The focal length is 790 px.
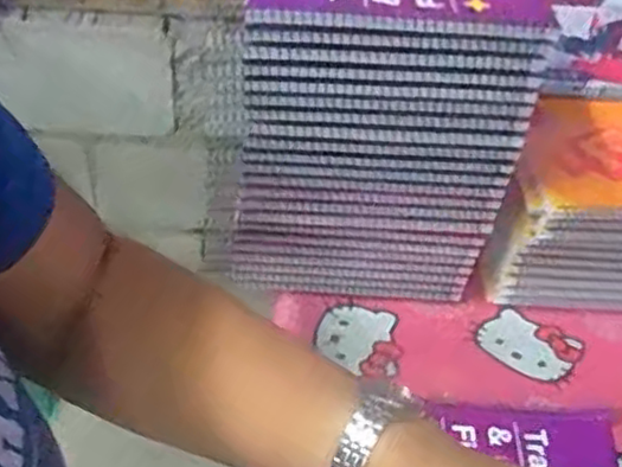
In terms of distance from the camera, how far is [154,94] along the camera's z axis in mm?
1428

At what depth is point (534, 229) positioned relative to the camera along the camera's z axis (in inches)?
25.23

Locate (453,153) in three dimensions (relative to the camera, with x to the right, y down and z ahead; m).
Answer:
(0.104, -0.056, 0.593)

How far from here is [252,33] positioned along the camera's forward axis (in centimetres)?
52.7

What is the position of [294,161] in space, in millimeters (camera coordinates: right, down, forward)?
(-12, -50, 595)

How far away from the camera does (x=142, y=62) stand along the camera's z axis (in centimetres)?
140.2

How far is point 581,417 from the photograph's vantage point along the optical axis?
0.621 m

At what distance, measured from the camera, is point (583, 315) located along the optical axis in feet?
2.280

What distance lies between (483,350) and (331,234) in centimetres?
16.3

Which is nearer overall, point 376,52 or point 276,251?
point 376,52

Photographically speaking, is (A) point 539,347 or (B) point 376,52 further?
(A) point 539,347

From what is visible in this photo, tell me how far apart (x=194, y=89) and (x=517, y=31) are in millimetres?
982

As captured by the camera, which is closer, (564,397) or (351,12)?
(351,12)

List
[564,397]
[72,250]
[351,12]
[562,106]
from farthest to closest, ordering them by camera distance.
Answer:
1. [562,106]
2. [564,397]
3. [351,12]
4. [72,250]

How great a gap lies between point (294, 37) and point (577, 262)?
1.003 feet

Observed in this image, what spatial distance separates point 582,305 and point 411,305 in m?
0.152

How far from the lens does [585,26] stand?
0.833 m

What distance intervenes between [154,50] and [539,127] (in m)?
0.848

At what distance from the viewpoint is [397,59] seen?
54.3cm

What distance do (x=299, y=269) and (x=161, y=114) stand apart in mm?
845

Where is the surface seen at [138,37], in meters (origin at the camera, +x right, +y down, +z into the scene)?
(-0.289, -0.320, 1.381)

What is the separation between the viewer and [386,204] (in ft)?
2.042

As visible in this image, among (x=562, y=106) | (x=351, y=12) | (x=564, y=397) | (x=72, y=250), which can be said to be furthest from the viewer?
(x=562, y=106)
